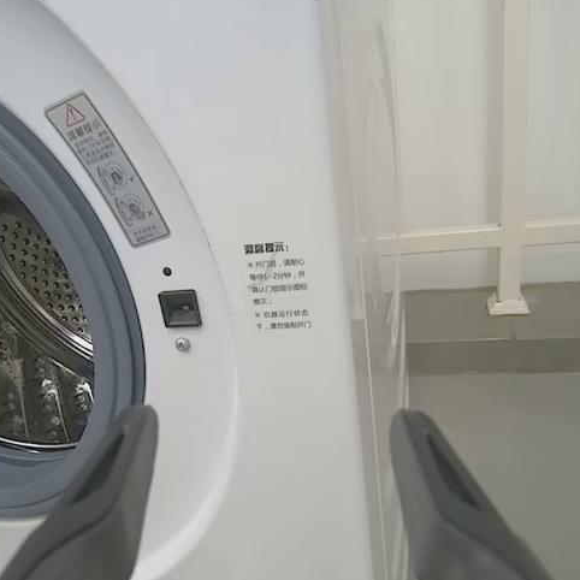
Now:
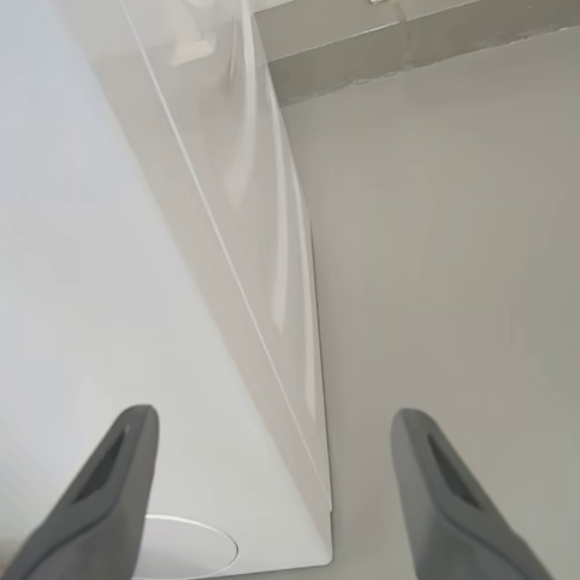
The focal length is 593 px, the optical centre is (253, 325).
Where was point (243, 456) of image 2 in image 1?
out of view
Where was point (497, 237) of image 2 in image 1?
[571, 546]
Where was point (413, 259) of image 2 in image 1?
hidden
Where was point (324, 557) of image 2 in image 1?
out of view
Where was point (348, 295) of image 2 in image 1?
hidden
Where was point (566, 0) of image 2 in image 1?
out of view
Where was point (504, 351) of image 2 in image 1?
out of view
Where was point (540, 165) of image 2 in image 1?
out of view
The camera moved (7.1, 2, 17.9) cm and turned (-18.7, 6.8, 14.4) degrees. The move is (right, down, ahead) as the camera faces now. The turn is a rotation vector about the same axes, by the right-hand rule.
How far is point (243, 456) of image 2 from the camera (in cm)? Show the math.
Same point in image 1: out of view, so can't triangulate
Depth by eye ≈ 28.3 cm
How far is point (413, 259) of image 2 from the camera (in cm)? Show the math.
Same point in image 1: hidden, so can't triangulate
Depth by eye ≈ 60.2 cm
